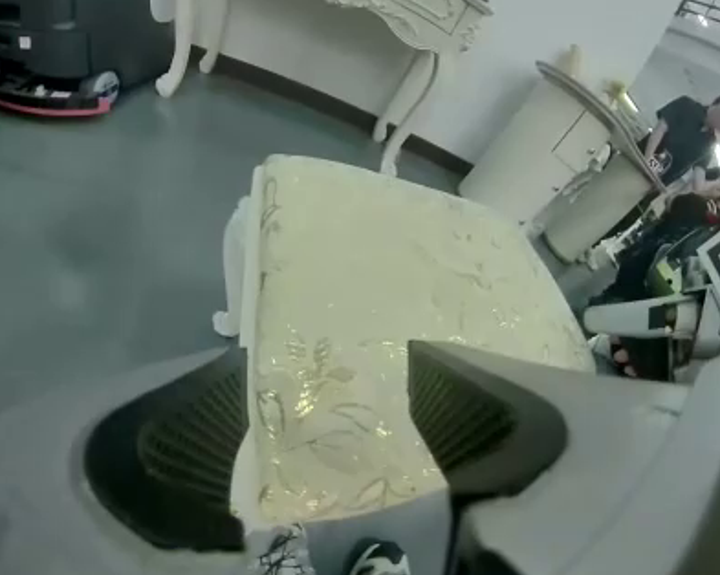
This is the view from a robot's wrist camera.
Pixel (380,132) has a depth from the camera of one hundred twenty-six centimetres.
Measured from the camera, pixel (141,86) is sixty-six centimetres away.
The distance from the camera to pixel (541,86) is eighty-nine centimetres.
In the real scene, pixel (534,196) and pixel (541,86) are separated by forty-nine centimetres, point to point.
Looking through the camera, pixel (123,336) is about forty-one centimetres away.
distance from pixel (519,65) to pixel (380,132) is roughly eighty-one centimetres
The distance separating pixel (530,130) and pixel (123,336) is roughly one hundred forty-nine centimetres.
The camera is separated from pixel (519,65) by one hundred centimetres.
